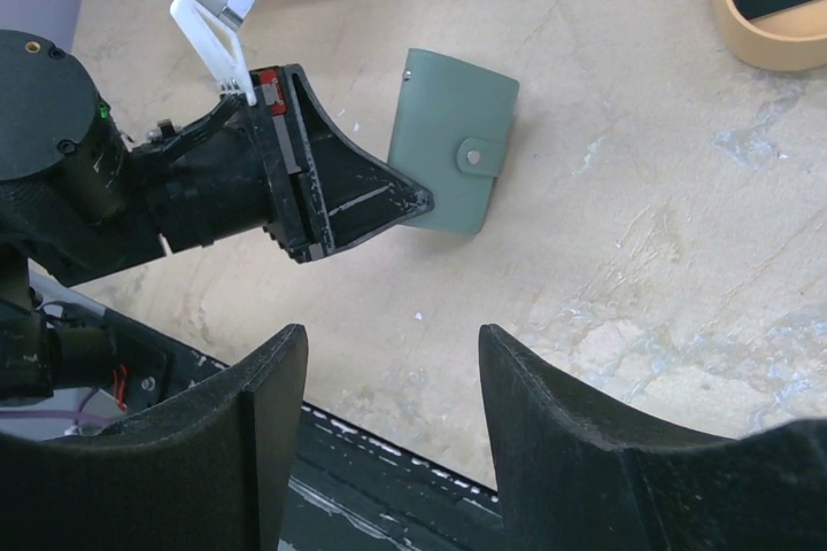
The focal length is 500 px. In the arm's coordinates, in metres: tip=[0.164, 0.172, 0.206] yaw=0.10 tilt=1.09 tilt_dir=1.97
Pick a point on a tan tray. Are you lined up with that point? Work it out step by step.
Tan tray: pixel (762, 37)
Going straight down, the gripper lands at: (546, 337)
Gap right in the picture: about 0.120 m
Gap up in the picture: about 0.147 m
Picture right, in the arm's axes = (cos(yaw), sin(yaw)) = (cos(0.10), sin(0.10)) = (0.995, 0.100)
Picture up, in the arm's axes = (-sin(yaw), cos(yaw)) = (-0.100, 0.995)
Move = gap right * picture right + gap up * picture up = 0.120 * (0.995, 0.100) + 0.147 * (-0.100, 0.995) = (0.105, 0.158) m
Goal = tip + move = (0.164, 0.172) + (0.105, 0.158) = (0.269, 0.330) m
Distance to move = sqrt(0.105^2 + 0.158^2) = 0.190 m
Lined up (within 0.02 m)? 0.190 >= 0.02, so no
